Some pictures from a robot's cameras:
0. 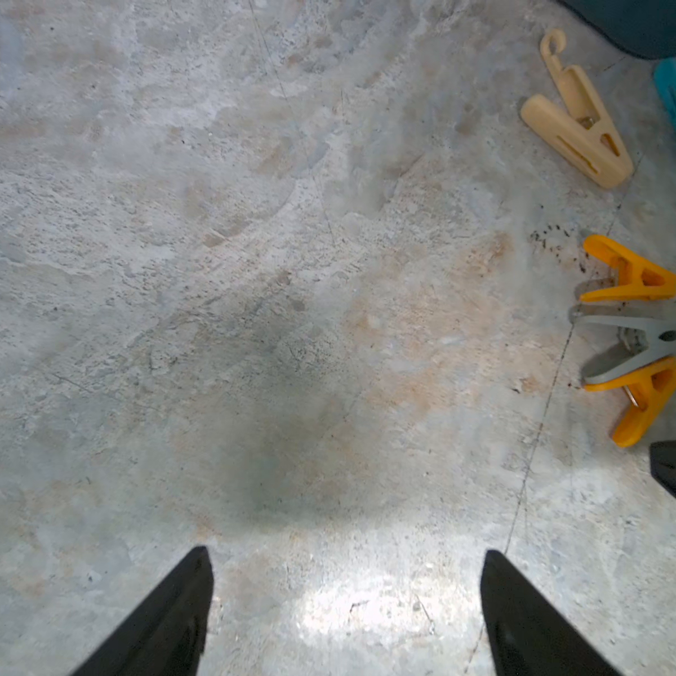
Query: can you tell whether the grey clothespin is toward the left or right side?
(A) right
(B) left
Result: (A)
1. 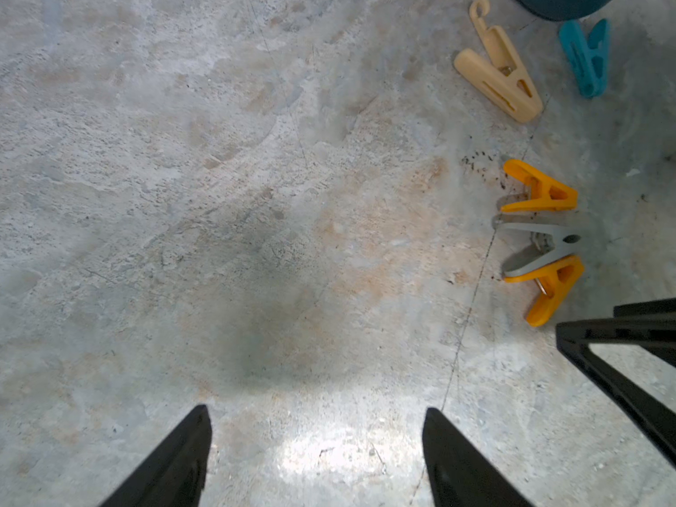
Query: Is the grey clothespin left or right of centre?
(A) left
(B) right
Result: (B)
